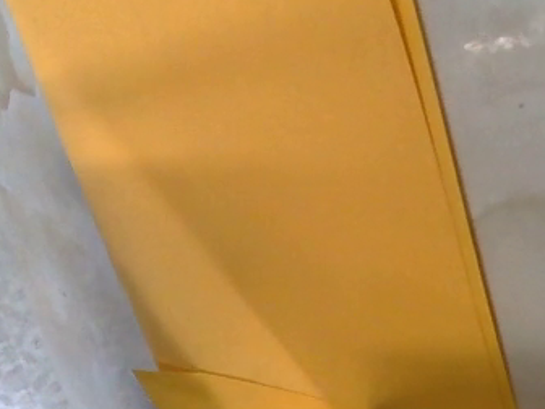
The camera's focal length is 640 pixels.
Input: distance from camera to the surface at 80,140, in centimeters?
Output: 14 cm.
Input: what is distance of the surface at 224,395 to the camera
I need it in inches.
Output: 5 in.
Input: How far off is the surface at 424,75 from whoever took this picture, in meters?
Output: 0.06 m.
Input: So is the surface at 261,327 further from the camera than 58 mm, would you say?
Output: Yep.
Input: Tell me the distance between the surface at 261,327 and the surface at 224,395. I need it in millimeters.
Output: 30 mm.
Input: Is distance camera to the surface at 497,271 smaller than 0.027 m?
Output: Nope.
